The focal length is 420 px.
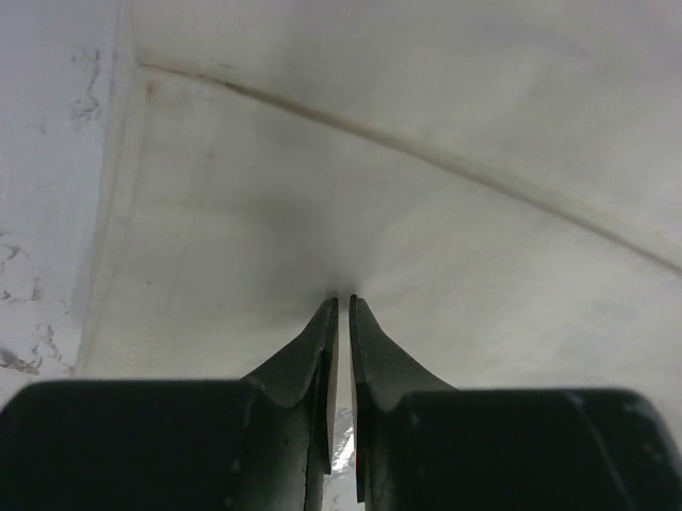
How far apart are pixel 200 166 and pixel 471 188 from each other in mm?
88

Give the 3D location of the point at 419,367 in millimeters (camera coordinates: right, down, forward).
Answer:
(15, 23, 88)

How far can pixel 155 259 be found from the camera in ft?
0.441

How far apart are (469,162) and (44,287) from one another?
14.3 centimetres

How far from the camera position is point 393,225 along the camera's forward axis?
14.4 centimetres

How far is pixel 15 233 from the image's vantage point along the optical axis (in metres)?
0.122

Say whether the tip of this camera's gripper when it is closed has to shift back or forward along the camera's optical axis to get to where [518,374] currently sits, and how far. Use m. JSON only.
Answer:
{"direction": "forward", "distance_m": 0.047}

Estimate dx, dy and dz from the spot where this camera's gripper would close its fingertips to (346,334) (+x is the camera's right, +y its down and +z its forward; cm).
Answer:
(0.2, 1.2, 1.6)

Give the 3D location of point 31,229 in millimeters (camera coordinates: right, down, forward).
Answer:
(-94, -8, 123)

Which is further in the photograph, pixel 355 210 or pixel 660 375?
pixel 660 375

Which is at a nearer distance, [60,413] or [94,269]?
[60,413]

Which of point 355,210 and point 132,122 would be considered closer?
point 132,122

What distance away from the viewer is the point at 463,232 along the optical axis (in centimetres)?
15.0

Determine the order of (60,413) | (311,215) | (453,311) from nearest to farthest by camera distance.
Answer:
(60,413), (311,215), (453,311)

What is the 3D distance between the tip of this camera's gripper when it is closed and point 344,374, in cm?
4.1

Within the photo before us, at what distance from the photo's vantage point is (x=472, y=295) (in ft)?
0.546

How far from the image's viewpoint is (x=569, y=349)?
0.194m

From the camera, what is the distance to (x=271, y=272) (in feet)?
0.474

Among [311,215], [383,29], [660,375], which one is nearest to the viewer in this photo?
[383,29]

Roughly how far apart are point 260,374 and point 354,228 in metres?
0.070

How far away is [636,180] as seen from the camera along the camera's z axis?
0.500 ft

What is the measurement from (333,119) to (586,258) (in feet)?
0.386

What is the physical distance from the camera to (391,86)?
0.395ft

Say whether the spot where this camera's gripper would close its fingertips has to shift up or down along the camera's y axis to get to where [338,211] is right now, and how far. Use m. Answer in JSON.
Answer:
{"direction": "up", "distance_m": 0.034}

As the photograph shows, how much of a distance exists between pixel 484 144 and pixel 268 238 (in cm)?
7.7

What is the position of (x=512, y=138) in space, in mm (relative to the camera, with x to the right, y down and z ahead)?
(54, -39, 135)

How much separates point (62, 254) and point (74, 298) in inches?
0.65
